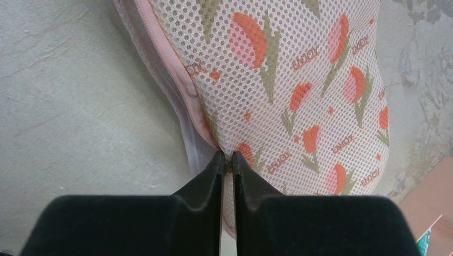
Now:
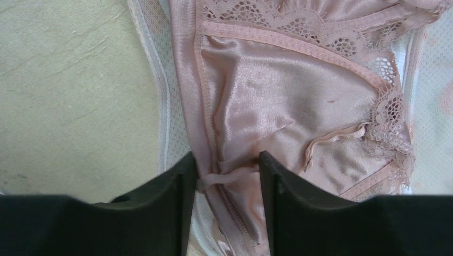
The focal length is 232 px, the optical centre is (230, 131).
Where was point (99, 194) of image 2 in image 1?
hidden
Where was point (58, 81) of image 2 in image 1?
[7, 86]
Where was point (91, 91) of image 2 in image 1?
[51, 96]
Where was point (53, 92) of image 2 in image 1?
[1, 99]
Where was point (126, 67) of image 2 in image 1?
[92, 70]
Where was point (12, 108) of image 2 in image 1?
out of view
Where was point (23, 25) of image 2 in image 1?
out of view
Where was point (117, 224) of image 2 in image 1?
on the gripper
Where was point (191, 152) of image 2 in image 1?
on the gripper
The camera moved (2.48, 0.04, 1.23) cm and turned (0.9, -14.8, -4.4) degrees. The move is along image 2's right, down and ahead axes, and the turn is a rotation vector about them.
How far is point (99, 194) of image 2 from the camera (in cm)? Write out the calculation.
In image 1: hidden, so can't triangulate
Depth by eye ≈ 18.2 cm
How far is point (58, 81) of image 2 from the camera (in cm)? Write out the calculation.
In image 1: (7, 86)
Lens distortion: small
Without the rotation = (7, 86) rotated by (-0.9, 14.8, 4.4) degrees = (104, 85)
Shift in x = 104 - 58 = 46 px
Pixels from centre = 104 - 230 = -126 px
Depth = (focal length · move right - pixels from centre · move ahead) / shift = (232 · 2.48 - (-126) · 1.23) / 46 = (575.36 - (-154.98)) / 46 = 730.34 / 46 = 15.9 cm
